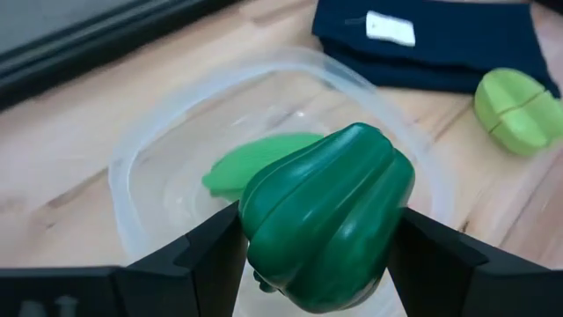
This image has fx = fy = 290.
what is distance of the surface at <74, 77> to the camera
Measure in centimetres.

Approx. 24.1 cm.

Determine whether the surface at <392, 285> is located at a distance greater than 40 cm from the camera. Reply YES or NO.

NO.

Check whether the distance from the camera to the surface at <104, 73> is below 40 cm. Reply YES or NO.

YES.

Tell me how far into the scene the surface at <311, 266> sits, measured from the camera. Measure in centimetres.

Approx. 7.3 cm.

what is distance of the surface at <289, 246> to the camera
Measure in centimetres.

Approx. 7.1 cm.

